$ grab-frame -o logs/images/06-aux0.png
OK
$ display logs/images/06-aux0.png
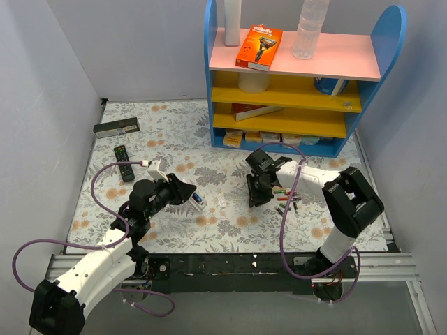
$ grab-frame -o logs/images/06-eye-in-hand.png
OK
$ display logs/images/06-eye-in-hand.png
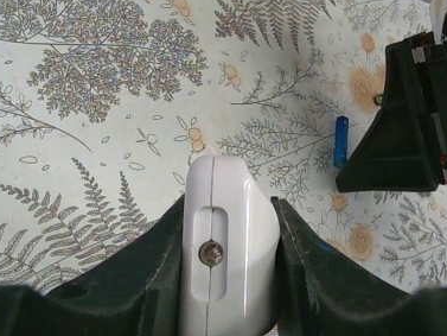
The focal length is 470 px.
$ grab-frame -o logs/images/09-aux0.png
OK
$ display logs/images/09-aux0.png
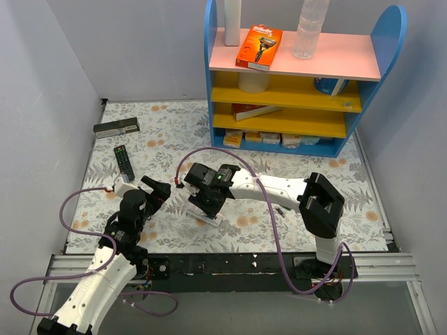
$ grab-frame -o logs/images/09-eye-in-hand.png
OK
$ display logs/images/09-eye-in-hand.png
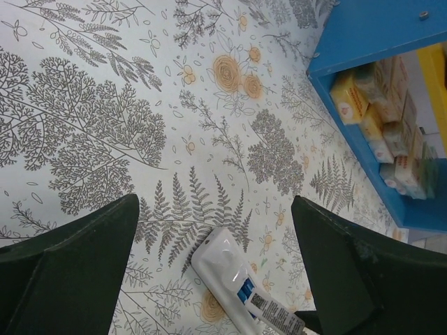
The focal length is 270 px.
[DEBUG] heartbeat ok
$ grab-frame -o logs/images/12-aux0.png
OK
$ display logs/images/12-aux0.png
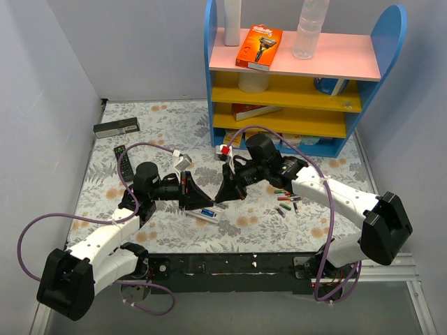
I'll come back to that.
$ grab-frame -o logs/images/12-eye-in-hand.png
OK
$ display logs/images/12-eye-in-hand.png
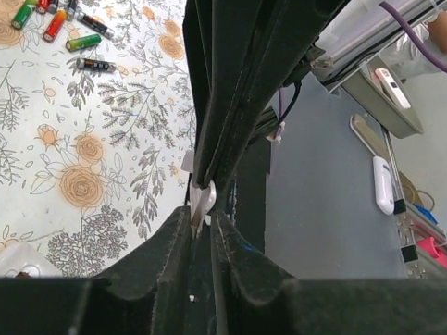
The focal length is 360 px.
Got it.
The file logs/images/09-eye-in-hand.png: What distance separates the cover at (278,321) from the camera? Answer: The distance from the camera to the cover at (278,321) is 24.9 centimetres.
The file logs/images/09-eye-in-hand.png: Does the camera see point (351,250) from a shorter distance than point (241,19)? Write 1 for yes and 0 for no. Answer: 1
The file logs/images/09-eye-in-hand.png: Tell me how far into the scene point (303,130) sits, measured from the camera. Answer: Along the camera's viewing axis, point (303,130) is 38.9 centimetres out.
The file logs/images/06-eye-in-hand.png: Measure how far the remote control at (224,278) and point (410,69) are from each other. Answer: distance from the remote control at (224,278) to point (410,69) is roughly 23.9 centimetres
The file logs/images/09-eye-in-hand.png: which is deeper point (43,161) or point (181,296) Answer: Seen from the camera, of point (43,161) and point (181,296) the further one is point (181,296).
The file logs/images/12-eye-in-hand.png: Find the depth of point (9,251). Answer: Judging by eye, point (9,251) is 23.8 centimetres from the camera.
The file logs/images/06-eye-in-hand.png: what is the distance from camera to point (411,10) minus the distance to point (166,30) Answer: The difference in camera distance, point (411,10) minus point (166,30), is 20.0 centimetres.
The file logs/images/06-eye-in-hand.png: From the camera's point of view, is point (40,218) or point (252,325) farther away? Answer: Comparing how far point (252,325) and point (40,218) are from the camera, the farther is point (40,218).
